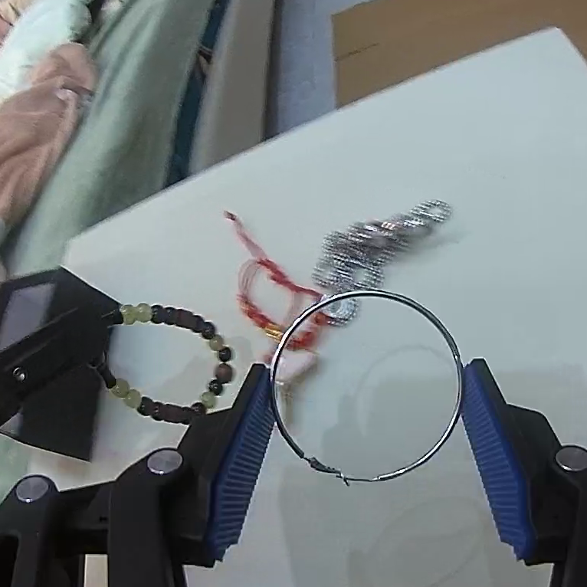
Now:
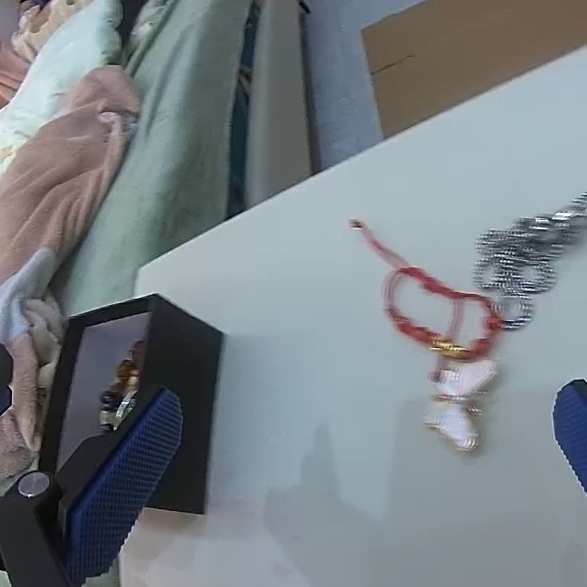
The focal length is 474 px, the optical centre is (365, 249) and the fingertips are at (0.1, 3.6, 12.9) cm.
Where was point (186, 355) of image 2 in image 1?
[83, 322]
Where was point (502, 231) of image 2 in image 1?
[342, 233]
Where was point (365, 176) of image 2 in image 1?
[252, 172]
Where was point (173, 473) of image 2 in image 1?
[62, 422]
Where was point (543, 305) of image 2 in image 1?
[367, 305]
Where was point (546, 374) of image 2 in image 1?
[354, 369]
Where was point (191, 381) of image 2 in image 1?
[85, 345]
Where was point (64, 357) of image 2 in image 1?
out of view
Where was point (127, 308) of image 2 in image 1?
[41, 277]
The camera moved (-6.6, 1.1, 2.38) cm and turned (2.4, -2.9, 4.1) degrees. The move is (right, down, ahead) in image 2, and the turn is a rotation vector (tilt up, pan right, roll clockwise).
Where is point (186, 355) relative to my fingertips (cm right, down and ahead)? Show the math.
Match in image 1: (83, 322)
Lens distortion: too large to triangulate
Estimated depth ≈ 25.3 cm
Right of the camera ≈ -10.2 cm
Down from the camera ≈ 6.1 cm
Offset = (right, down, depth) − fingertips = (-10.2, 6.1, 25.3) − (0.1, 3.6, 12.9) = (-10.3, 2.5, 12.4) cm
Would the fingertips close on that exact spot? no
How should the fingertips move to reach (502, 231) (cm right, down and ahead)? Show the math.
Match in image 1: (342, 233)
Lens distortion: small
Corrected for the turn = (342, 233) rotated by (-2.4, 2.9, -4.1) degrees = (366, 254)
Parallax in x = 366 − 502 = -136 px
Pixels from centre = 366 − 365 = 1 px
Depth = (focal length × move right − pixels from centre × move ahead) / parallax = (474 × (-6.6) − 1 × 2.38) / (-136) = (-3128.4 − 2.38) / (-136) = -3130.78 / (-136) = 23.0 cm
Right of the camera ≈ 6.9 cm
Down from the camera ≈ -0.9 cm
Offset = (right, down, depth) − fingertips = (6.9, -0.9, 23.0) − (0.1, 3.6, 12.9) = (6.8, -4.5, 10.1) cm
Would the fingertips close on that exact spot? no
